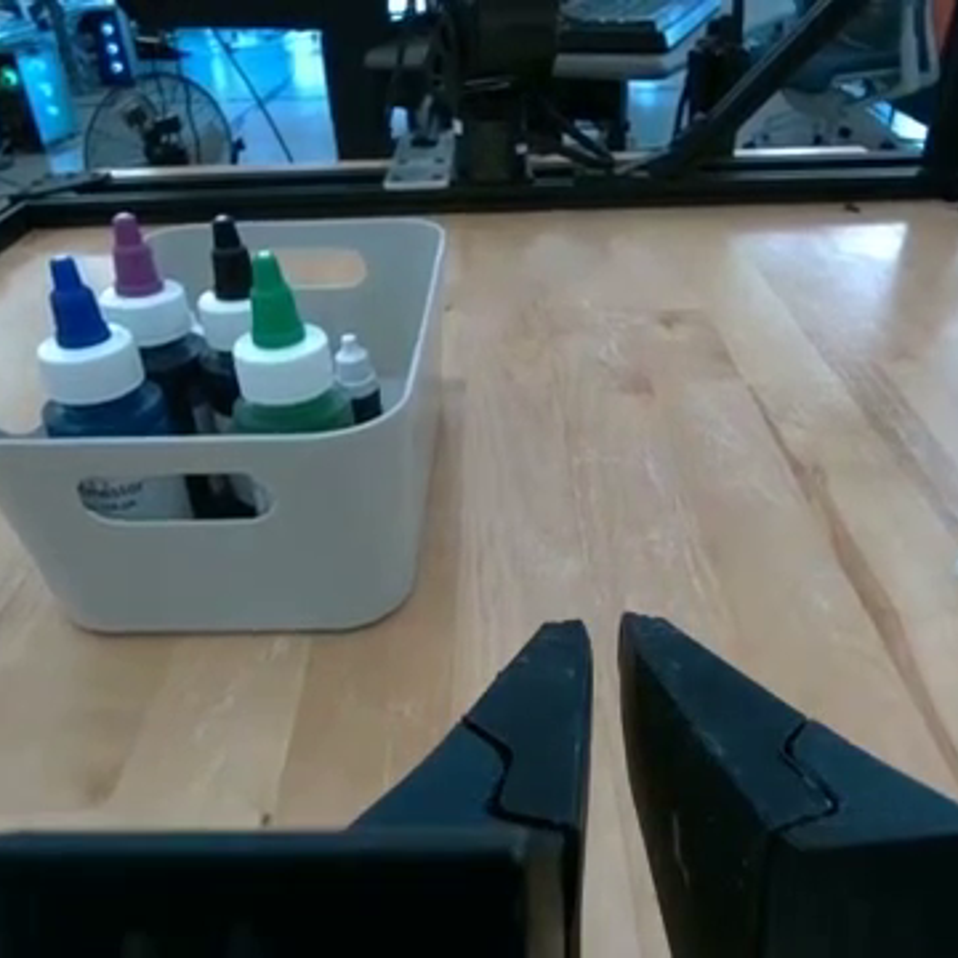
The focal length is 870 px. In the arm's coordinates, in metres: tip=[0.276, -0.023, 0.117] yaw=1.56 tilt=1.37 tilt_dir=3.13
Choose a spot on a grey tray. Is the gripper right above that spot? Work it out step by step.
Grey tray: pixel (323, 506)
Where the gripper would land: below the image
Error right in the image ≈ -0.067 m
Error up in the image ≈ 0.132 m
Image right, in the arm's axes = (cos(yaw), sin(yaw)) = (cos(1.56), sin(1.56)) = (0.011, 1.000)
Image up, in the arm's axes = (-sin(yaw), cos(yaw)) = (-1.000, 0.011)
Move = error right · image right + error up · image up = -0.067 · (0.011, 1.000) + 0.132 · (-1.000, 0.011) = (-0.133, -0.066) m
New position = tip + move = (0.276, -0.023) + (-0.133, -0.066) = (0.143, -0.089) m
Length of the move = √((-0.133)² + (-0.066)²) = 0.148 m
Lined up (within 0.02 m)? 0.148 ≥ 0.02, so no
